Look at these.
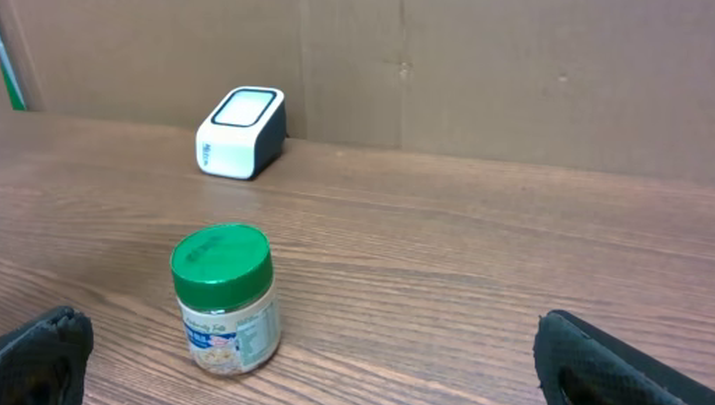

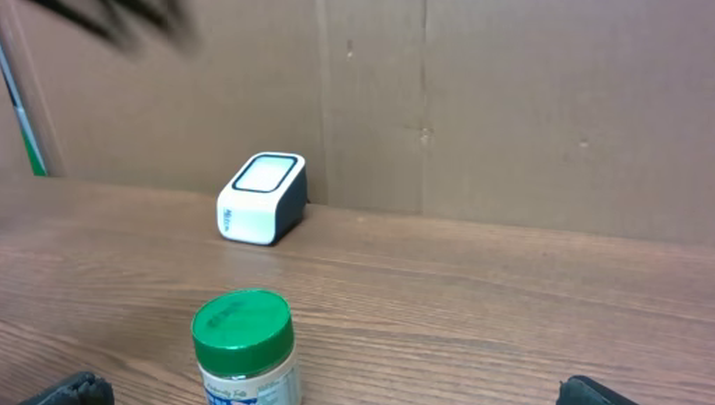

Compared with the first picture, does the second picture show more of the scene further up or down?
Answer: Up.
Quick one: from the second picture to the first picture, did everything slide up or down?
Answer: Up.
